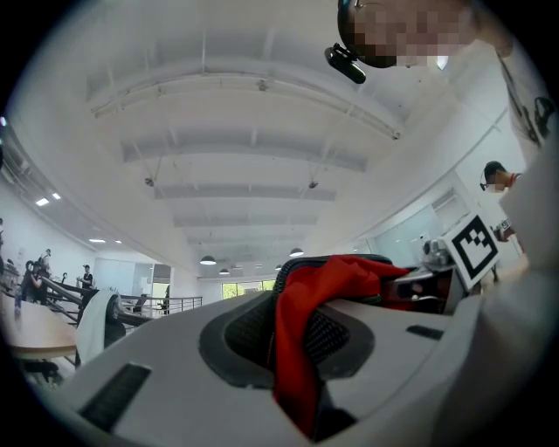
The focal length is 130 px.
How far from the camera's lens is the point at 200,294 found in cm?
651.3

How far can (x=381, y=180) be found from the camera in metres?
2.711

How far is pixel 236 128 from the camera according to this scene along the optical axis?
2.007 meters

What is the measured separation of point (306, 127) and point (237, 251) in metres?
6.150

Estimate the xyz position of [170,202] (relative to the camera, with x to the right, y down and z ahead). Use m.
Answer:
(-3.439, -0.629, 3.346)

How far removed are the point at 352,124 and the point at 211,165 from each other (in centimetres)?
307.6

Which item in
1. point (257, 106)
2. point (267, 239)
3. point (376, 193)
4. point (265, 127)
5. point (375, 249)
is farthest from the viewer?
point (267, 239)

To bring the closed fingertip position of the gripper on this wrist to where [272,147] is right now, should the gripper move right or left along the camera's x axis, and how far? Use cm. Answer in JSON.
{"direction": "left", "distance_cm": 19.0}

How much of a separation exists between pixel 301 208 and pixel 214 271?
5.978 meters

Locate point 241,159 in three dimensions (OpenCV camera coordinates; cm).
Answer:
(-82.8, -129.8, 249.0)

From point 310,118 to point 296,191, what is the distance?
220.8 centimetres

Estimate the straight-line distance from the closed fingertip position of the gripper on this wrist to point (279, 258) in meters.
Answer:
7.823

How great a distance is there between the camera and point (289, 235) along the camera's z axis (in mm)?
6126

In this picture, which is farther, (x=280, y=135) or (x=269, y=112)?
(x=280, y=135)

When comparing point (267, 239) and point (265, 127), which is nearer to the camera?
point (265, 127)

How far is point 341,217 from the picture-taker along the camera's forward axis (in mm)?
4201

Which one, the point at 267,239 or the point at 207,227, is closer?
the point at 207,227

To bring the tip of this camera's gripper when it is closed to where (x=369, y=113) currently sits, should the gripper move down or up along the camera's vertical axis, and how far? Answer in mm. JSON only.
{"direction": "up", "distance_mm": 1932}

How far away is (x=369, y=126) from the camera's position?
1.841 meters

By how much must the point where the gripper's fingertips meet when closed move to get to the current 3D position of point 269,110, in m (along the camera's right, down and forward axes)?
(-0.214, -1.917, 1.682)

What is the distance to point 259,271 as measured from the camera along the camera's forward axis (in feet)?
23.349

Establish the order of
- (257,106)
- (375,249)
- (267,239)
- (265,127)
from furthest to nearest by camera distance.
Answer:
1. (267,239)
2. (375,249)
3. (265,127)
4. (257,106)

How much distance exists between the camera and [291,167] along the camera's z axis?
10.066 ft

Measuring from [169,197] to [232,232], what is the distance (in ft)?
9.091

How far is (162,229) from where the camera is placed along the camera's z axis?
3472 mm

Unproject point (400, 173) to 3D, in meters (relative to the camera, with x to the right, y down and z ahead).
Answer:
(2.609, -1.083, 2.214)

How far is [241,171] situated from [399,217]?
5.004 m
